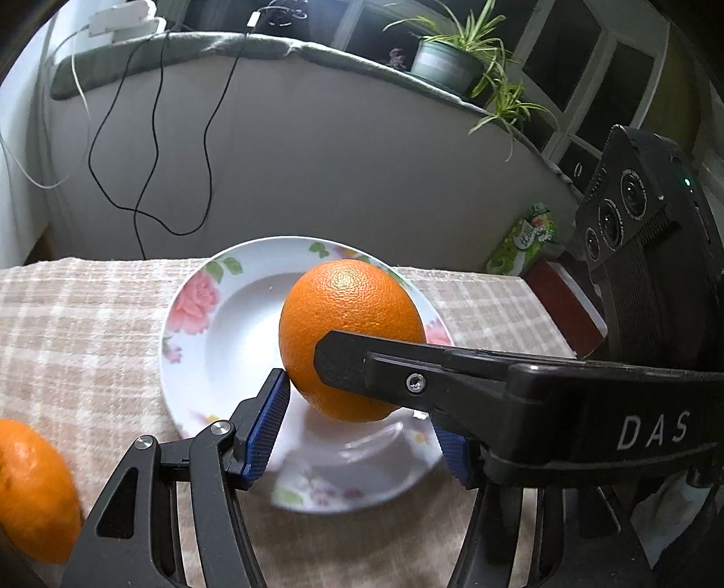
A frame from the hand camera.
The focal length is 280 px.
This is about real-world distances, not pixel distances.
From the spot at (197, 273) to the spot at (383, 384) it is 14 centimeters.
Ranking the spot at (550, 301) and the spot at (383, 384) by depth, the farther comes out as the spot at (550, 301).
Between the spot at (244, 464) and the spot at (368, 125), the object deeper in the scene is the spot at (368, 125).
